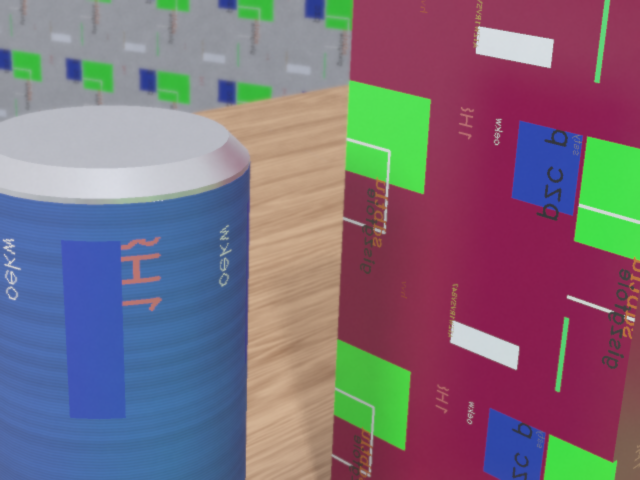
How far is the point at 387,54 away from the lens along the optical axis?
10.05 inches

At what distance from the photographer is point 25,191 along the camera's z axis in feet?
0.59

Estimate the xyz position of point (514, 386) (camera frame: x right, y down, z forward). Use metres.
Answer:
(0.045, 0.034, 0.251)

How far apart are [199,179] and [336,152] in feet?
1.65

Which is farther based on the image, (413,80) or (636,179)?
(413,80)

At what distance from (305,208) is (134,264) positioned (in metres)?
0.40

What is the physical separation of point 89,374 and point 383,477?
121 mm

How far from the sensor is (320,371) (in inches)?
15.97

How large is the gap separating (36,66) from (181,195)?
10.186 feet

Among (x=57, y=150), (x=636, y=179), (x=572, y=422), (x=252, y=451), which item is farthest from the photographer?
(x=252, y=451)

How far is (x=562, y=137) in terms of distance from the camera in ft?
0.74

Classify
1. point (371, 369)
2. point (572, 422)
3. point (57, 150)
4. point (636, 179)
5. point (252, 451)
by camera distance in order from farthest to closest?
point (252, 451) > point (371, 369) > point (572, 422) > point (636, 179) > point (57, 150)

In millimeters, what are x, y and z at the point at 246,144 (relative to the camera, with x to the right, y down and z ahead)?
(-47, -61, 697)

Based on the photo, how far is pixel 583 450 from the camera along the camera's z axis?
0.24 meters

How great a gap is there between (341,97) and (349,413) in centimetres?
56.1

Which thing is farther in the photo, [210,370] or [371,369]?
[371,369]

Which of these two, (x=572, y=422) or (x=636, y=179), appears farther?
(x=572, y=422)

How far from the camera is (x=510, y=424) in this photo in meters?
0.26

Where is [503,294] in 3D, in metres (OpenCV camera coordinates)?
(0.042, 0.012, 0.247)

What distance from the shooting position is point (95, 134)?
0.20 metres

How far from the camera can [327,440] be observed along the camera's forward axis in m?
0.36

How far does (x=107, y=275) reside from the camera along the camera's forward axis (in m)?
0.18

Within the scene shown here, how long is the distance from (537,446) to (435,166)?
2.72 inches
